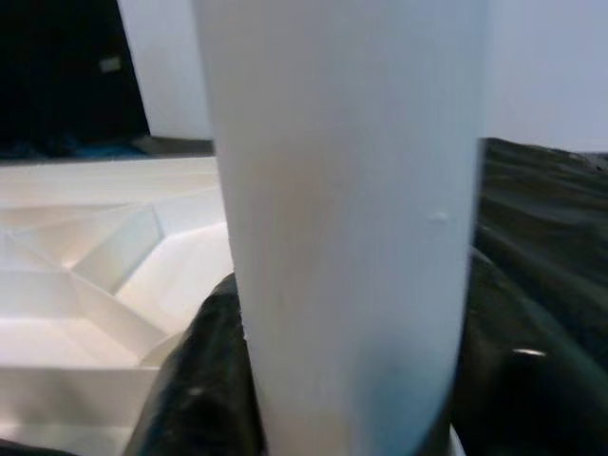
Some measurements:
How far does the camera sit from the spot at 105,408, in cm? 16.3 cm
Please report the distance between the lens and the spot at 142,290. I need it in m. 0.240 m
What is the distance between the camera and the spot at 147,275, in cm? 25.5 cm
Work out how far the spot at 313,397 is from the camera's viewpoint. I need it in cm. 5.6 cm
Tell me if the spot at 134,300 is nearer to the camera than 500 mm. yep
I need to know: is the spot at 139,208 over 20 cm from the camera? yep
